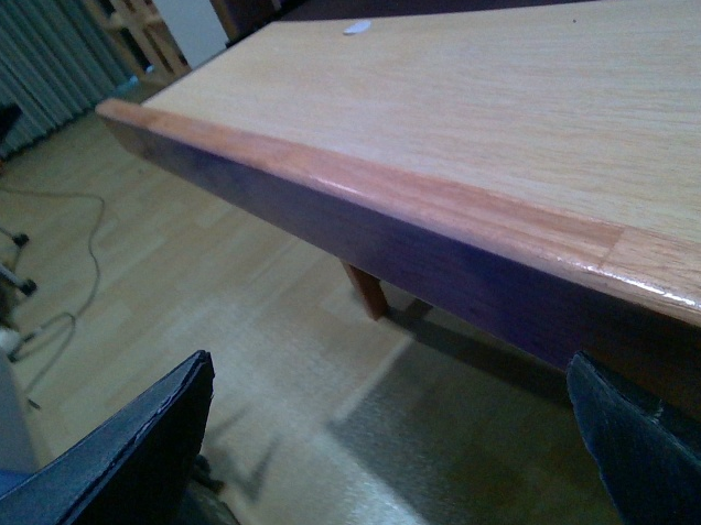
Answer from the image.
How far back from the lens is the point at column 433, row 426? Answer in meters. Approx. 0.85 m.
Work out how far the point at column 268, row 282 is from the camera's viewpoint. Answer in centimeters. Approx. 132 cm.
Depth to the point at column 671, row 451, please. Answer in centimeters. Approx. 7 cm.
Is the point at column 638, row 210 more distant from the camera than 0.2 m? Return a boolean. False
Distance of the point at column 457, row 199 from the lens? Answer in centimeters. Approx. 15 cm.
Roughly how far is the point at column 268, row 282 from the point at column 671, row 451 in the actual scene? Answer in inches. Approx. 51 in.
